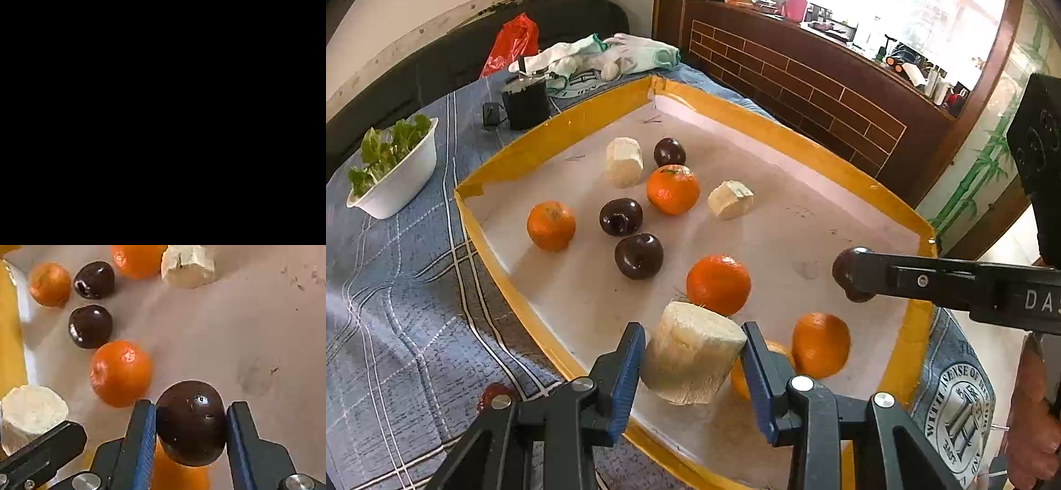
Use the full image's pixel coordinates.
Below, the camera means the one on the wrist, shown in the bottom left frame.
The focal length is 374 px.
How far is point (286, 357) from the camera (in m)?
0.168
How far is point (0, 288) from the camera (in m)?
0.296
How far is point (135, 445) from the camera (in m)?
0.095
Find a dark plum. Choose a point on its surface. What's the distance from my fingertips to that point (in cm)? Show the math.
Where the fingertips would meet: at (188, 418), depth ~ 12.9 cm
Dark plum: at (190, 421), depth ~ 11.4 cm
Forward = object depth - fingertip depth = 11.4 - 12.9 = -1.5 cm
Right of the fingertips ~ 0.1 cm
Down from the fingertips ~ -0.3 cm
Straight-line distance = sqrt(forward**2 + right**2 + down**2) = sqrt((-1.5)**2 + 0.1**2 + (-0.3)**2) = 1.5 cm
